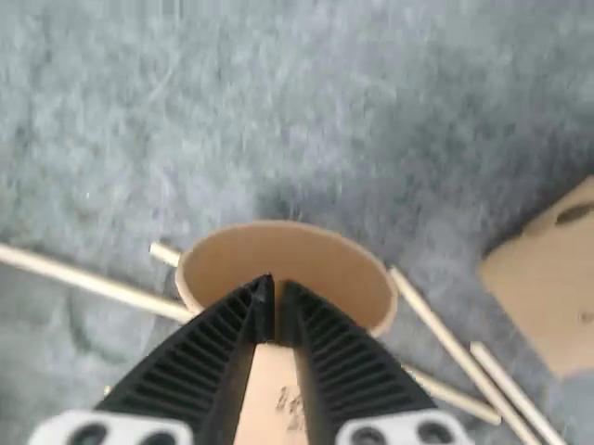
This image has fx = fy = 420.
Distance of the spot at (484, 73) from the lens? Tell me briefly.
Answer:
Roughly 7.0 inches.
What's the z-distance of the spot at (226, 394) from the camera? Tell me briefly.
Answer:
3.6 inches or so.
Which object lies further away from the lens, the spot at (435, 93) or the spot at (63, 371)? Answer in a sentence.
Answer:
The more distant is the spot at (63, 371).
Which one is closer to the lens, the spot at (303, 313) or the spot at (84, 18), in this image? Answer in a sentence.
Answer:
I'd say the spot at (303, 313).
Where along the depth axis is the spot at (180, 71), counting from the camera? Tell me briefly.
Answer:
Estimated at 7.2 inches.
